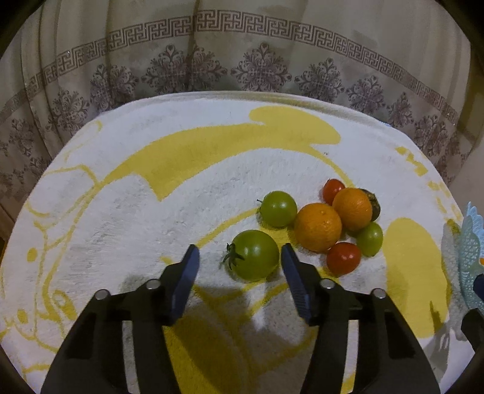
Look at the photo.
In a mirrored, selfie-style preview of this shot, which way from the green tomato at (253,253) is the red tomato at (343,257): right or left?
left
Knock the green tomato at (253,253) into the red tomato at (343,257): which way does the red tomato at (343,257) go on camera, left or right?
right
